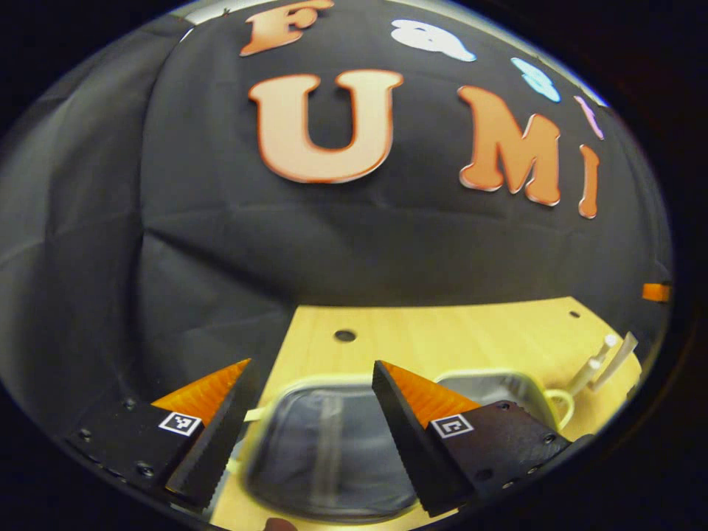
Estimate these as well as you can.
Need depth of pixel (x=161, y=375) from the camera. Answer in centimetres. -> 46.4 centimetres.
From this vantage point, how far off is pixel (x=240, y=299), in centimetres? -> 60.5 centimetres.
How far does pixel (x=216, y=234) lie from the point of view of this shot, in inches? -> 20.3 inches.
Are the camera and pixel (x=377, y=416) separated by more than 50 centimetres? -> No.
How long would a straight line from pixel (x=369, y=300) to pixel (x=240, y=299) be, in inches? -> 14.7 inches.
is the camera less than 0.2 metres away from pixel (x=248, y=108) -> No.
